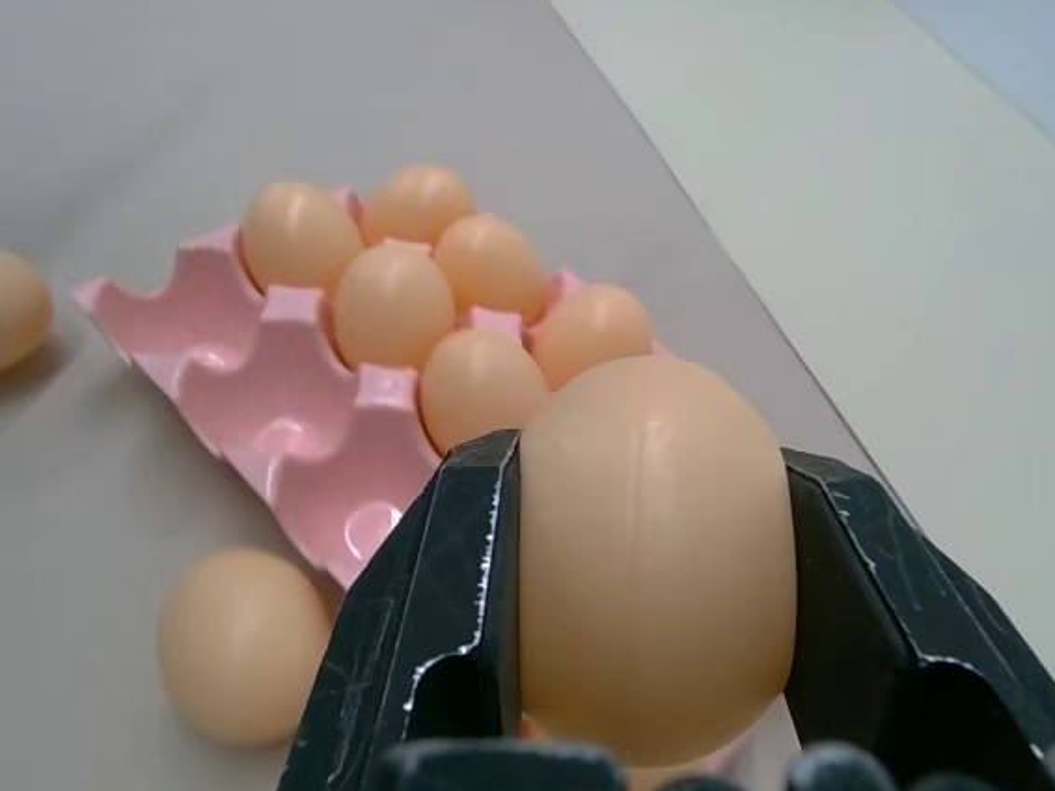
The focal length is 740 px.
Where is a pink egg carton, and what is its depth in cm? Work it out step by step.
Location: (328, 441)
Edge pixels: (205, 445), (328, 331)
Apparent span = sqrt((328 - 205)^2 + (445 - 331)^2) = 168 px
Actual span ≈ 4.9 cm
Distance from the camera = focal length * actual span / apparent span = 740 * 4.9 / 168 = 21.6 cm
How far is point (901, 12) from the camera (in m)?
0.674
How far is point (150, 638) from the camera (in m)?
0.187
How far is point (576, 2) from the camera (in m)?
0.527
